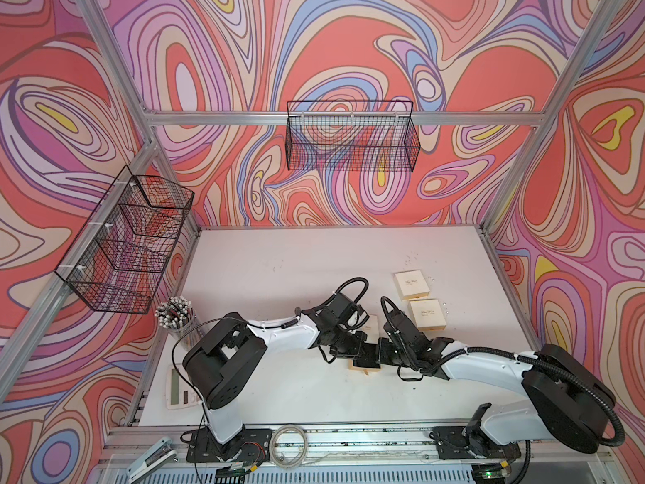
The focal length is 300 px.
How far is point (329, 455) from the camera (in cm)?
73.6
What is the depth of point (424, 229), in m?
1.247
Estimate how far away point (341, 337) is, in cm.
75.5
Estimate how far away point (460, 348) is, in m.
0.606
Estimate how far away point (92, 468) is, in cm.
71.0
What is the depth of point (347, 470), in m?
0.716
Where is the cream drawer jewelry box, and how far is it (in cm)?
(412, 284), 101.6 cm
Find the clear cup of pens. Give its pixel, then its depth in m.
(177, 315), 0.775 m
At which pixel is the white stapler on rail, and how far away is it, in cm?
(164, 453), 71.2 cm
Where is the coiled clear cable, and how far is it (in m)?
(288, 426), 0.756 m
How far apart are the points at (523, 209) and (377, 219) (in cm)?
50.8
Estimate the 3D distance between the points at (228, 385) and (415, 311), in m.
0.650
